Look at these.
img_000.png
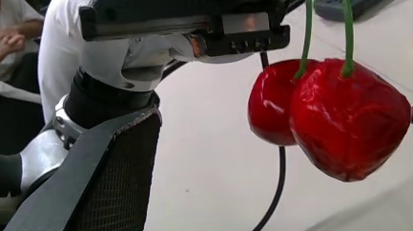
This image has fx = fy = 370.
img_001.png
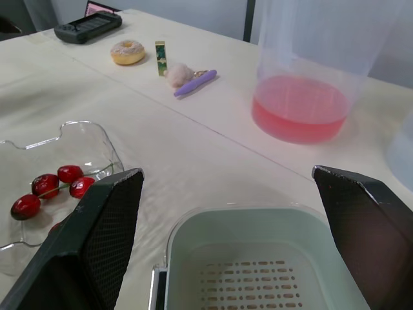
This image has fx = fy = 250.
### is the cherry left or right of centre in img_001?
left

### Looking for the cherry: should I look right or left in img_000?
right

